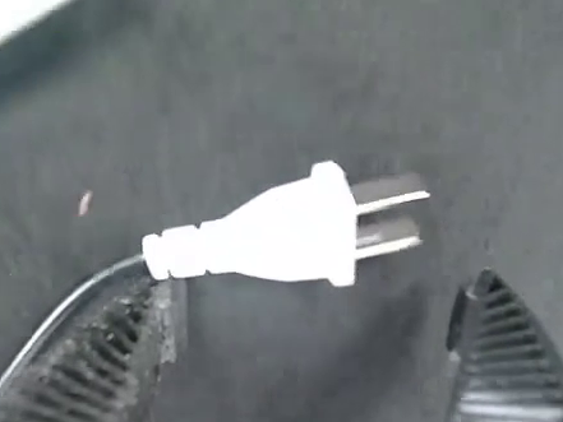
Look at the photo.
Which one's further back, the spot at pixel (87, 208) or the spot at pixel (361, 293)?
The spot at pixel (361, 293)
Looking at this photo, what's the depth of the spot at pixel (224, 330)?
13.2 cm
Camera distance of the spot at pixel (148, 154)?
11.4 cm
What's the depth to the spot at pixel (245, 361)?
13.6 cm
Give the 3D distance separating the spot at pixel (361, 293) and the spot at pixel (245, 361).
3.2 cm
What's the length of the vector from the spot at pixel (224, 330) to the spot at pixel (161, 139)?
4.7 cm
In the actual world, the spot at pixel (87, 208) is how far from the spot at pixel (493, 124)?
9.5 cm
